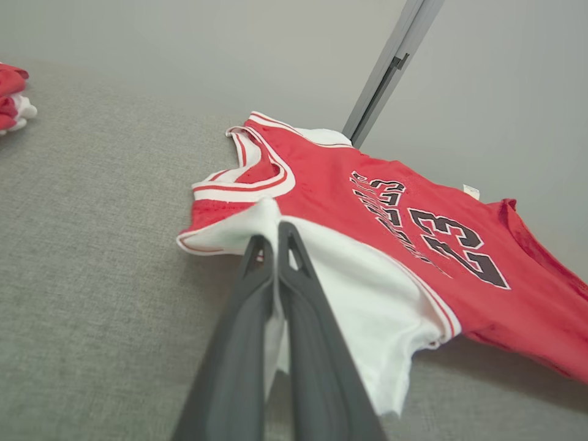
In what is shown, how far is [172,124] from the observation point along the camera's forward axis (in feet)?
1.037

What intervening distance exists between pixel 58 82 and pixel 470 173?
89.7 centimetres

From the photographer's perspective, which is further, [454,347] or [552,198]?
[552,198]

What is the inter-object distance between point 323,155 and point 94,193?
242 mm

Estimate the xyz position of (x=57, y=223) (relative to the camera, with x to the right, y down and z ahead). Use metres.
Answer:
(-0.141, 0.002, 0.172)

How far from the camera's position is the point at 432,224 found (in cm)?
31.6

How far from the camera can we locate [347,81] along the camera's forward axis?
2.166 feet

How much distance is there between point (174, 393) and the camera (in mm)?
136

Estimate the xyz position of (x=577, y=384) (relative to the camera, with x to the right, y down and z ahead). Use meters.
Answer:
(0.223, 0.129, 0.234)

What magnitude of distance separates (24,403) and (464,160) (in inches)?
35.85

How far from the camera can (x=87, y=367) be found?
0.130 m

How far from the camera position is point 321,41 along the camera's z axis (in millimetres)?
609

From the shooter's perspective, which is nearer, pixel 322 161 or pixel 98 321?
pixel 98 321

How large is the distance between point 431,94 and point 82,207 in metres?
0.732

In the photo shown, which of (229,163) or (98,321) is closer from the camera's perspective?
(98,321)

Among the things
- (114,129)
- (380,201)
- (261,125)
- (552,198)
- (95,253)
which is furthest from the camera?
(552,198)

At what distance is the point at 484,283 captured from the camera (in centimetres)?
26.4

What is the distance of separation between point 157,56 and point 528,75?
819 millimetres

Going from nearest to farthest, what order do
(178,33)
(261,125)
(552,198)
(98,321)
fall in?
1. (98,321)
2. (261,125)
3. (178,33)
4. (552,198)

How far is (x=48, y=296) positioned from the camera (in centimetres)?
14.3

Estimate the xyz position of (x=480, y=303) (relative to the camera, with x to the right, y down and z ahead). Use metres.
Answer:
(0.139, 0.062, 0.228)

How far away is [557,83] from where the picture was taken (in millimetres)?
676

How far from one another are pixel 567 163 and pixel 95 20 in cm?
119.1
